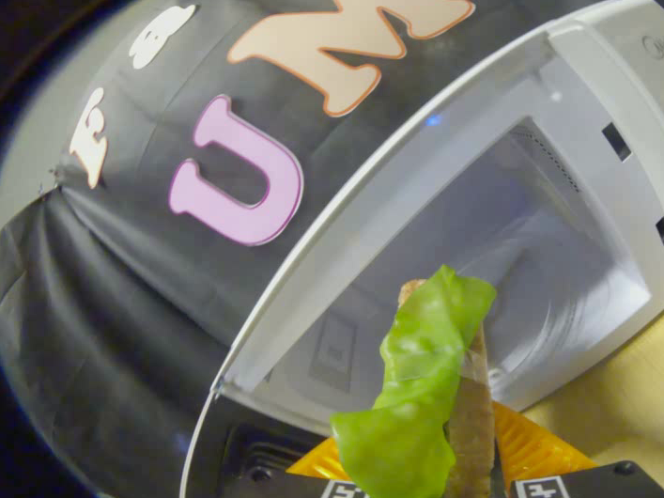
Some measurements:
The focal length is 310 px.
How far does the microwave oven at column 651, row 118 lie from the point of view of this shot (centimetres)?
Approximately 6 centimetres.
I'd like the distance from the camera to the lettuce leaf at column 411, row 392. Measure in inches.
I'd say 3 inches.
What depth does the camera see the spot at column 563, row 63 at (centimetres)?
I'd say 8 centimetres.
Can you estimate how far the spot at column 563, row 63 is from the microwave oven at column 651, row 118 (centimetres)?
~5 centimetres
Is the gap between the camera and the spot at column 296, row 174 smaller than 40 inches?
yes
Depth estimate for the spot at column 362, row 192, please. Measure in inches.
Around 5 inches.
